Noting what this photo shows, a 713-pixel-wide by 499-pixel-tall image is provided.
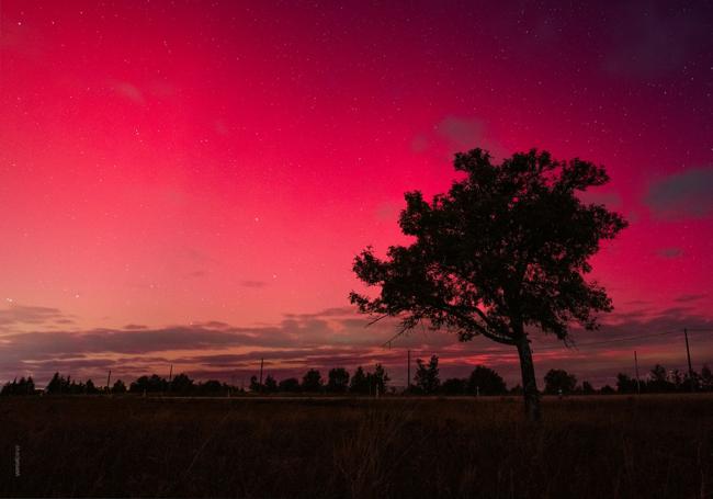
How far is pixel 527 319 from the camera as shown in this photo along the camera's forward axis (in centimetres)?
2192

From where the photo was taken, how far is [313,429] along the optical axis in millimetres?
12289

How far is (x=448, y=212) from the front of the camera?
21.5 metres

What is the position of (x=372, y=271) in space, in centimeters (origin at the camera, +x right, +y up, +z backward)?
(78, -108, -2278)

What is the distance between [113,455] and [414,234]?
17522 millimetres

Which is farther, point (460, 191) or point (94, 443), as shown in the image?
point (460, 191)

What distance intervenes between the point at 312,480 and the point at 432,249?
17292 millimetres

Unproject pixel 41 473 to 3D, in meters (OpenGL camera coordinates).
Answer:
(-3.58, -2.54, -5.25)

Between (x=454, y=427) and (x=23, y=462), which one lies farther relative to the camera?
(x=454, y=427)

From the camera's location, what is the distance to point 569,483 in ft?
16.9

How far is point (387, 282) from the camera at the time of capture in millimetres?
22391

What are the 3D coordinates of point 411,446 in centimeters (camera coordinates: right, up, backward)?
(84, -298, -699)

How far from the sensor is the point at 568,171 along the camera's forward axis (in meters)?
21.6

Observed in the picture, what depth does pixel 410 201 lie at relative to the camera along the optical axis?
22.8 m

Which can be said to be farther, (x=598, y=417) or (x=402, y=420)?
(x=598, y=417)

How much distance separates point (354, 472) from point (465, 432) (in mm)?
5892

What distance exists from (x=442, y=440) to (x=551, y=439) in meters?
1.93

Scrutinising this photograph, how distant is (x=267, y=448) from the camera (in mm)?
7953

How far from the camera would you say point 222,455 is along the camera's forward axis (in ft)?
23.4

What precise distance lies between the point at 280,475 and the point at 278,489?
60 centimetres

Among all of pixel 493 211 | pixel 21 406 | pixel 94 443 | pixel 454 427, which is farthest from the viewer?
pixel 493 211

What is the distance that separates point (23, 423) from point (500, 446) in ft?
30.4

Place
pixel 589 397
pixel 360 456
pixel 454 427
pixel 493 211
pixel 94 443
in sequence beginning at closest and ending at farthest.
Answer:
pixel 360 456 → pixel 94 443 → pixel 454 427 → pixel 493 211 → pixel 589 397
